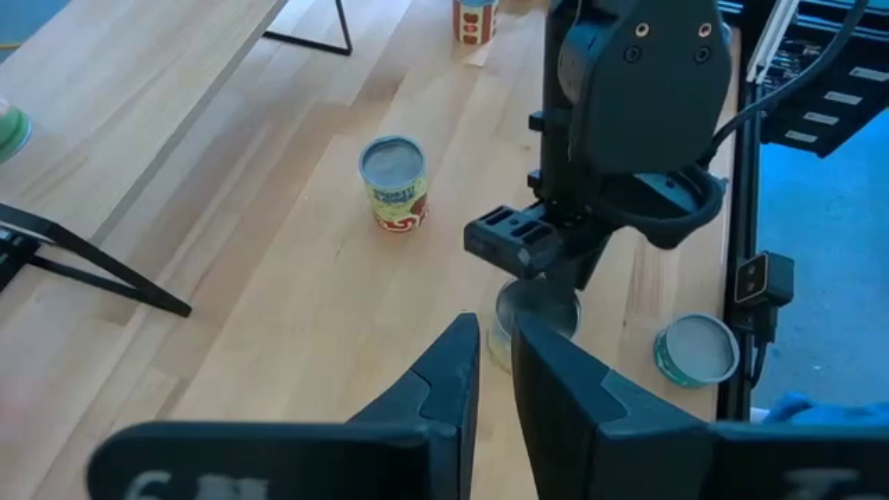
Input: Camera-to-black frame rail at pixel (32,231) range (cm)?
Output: 29.8 cm
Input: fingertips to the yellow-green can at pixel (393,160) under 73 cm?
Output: yes
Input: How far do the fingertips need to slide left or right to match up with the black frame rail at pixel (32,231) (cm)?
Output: left 28.9 cm
